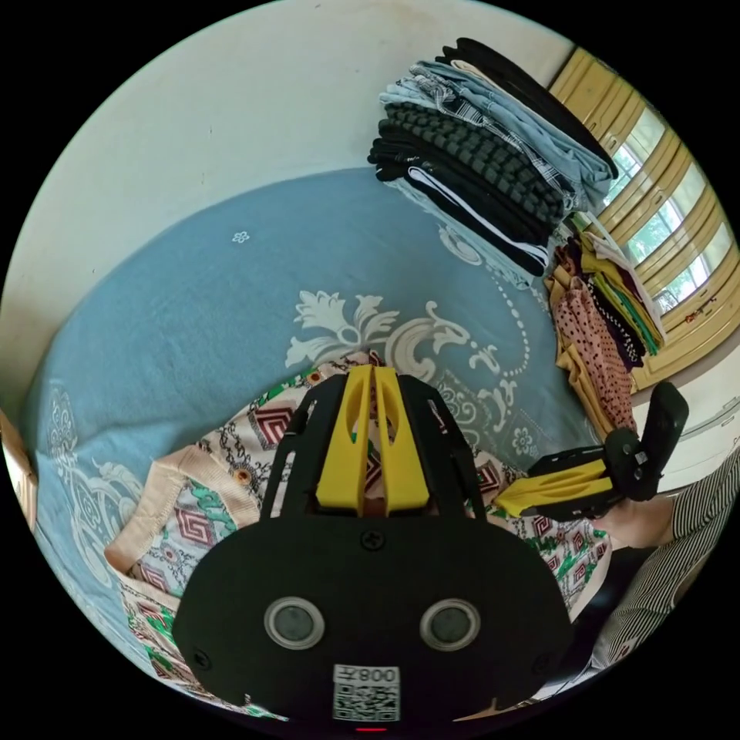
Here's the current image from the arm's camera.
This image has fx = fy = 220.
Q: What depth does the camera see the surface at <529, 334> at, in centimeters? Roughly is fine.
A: That's 34 cm.
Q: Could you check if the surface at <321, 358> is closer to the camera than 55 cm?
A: yes
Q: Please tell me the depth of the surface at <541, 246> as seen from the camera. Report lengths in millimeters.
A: It's roughly 318 mm from the lens.
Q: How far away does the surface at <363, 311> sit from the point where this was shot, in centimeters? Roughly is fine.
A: The camera is 26 cm from the surface at <363, 311>.
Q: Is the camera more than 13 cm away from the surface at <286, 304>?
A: yes
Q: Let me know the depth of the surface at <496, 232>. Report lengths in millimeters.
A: Looks like 343 mm.
